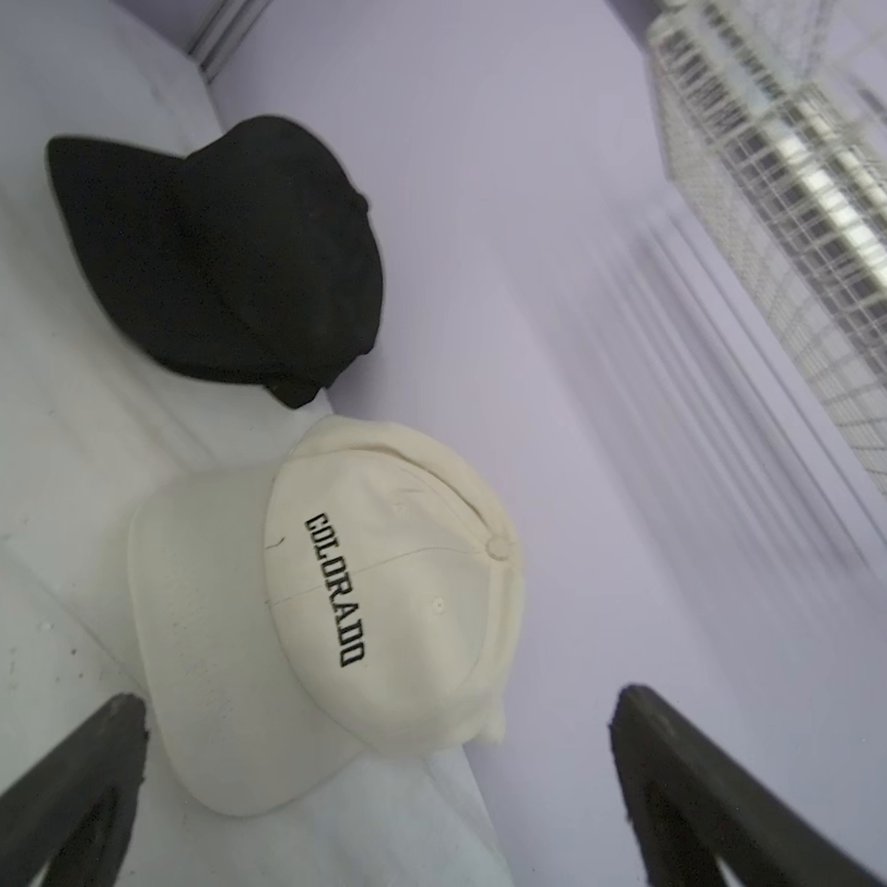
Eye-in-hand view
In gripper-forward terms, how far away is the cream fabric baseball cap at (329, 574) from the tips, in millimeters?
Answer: 157
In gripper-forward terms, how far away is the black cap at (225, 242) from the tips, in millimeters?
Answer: 293
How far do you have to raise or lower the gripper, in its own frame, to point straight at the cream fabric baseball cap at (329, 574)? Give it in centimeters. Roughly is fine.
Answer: down 11
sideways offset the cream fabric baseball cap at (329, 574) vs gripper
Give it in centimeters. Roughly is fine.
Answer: left 3
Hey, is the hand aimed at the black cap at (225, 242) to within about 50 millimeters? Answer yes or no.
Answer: No
